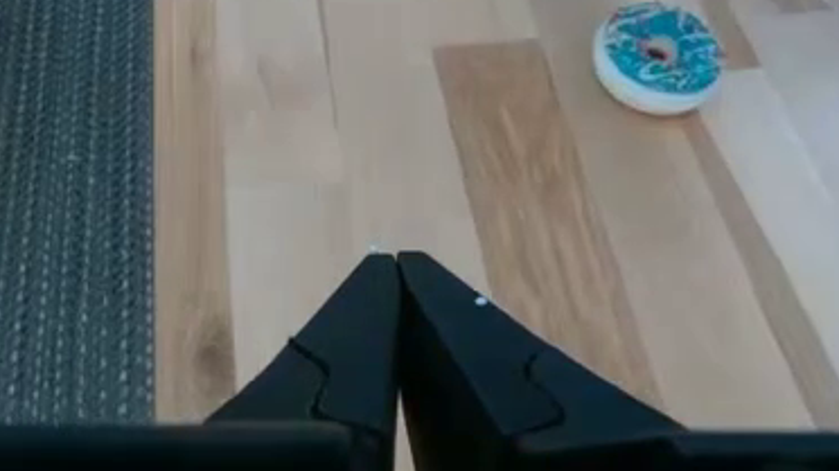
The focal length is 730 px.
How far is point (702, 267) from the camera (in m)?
0.253
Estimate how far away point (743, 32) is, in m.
0.308
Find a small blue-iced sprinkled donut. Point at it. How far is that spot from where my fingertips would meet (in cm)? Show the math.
Where the fingertips would meet: at (402, 290), depth ≈ 11.0 cm
Small blue-iced sprinkled donut: at (657, 50), depth ≈ 28.3 cm
Ahead = object depth - fingertip depth = 28.3 - 11.0 = 17.3 cm
Right of the fingertips ≈ 11.5 cm
Down from the fingertips ≈ -6.2 cm
Straight-line distance = √(ahead² + right² + down²) = √(17.3² + 11.5² + (-6.2)²) = 21.7 cm
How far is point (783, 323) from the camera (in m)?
0.243
